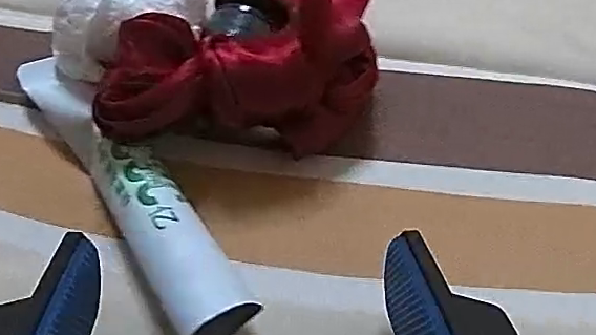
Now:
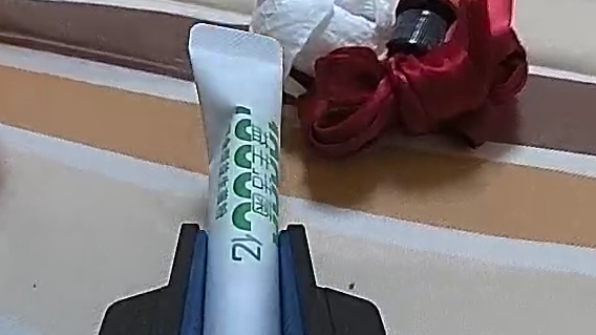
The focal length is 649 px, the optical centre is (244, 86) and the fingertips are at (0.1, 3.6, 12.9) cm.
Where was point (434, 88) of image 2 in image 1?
[254, 78]
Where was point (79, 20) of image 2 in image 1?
out of view
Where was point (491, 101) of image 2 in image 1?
[329, 106]
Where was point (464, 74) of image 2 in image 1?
[293, 66]
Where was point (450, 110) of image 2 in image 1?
[273, 108]
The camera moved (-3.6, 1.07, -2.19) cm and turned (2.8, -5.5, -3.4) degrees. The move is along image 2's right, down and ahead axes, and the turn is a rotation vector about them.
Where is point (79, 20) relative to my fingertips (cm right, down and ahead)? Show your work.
Match in image 1: out of view, so can't triangulate
Depth: about 22.6 cm
Right of the camera: about -5.9 cm
Down from the camera: about -2.4 cm
Offset = (right, down, depth) - fingertips = (-5.9, -2.4, 22.6) - (0.1, 3.6, 12.9) = (-6.0, -6.0, 9.7) cm
Would closing now pinch that exact spot? no
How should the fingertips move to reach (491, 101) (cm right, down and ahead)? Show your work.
Match in image 1: (329, 106)
Lens distortion: too large to triangulate
Depth: about 17.0 cm
Right of the camera: about 6.8 cm
Down from the camera: about 0.4 cm
Offset = (right, down, depth) - fingertips = (6.8, 0.4, 17.0) - (0.1, 3.6, 12.9) = (6.7, -3.2, 4.1) cm
Would closing now pinch that exact spot? no
